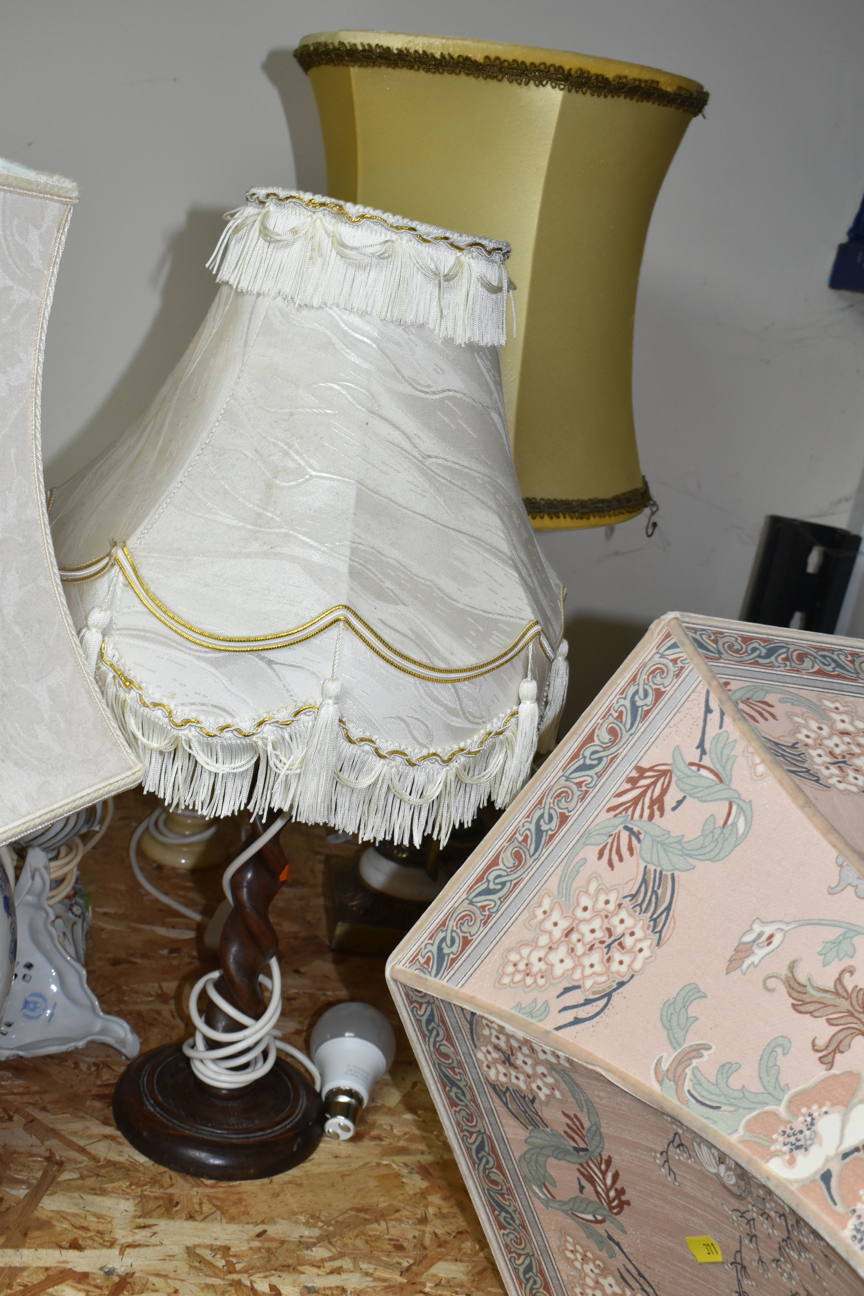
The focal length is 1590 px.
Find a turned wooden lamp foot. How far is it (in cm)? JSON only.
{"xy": [206, 1107], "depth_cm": 110.9}
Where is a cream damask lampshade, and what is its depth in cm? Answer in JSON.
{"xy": [325, 535], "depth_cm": 96.7}
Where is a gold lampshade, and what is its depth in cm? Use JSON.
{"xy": [536, 198], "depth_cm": 122.4}
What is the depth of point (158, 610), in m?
0.947
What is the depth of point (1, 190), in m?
0.775
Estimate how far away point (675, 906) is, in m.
0.870
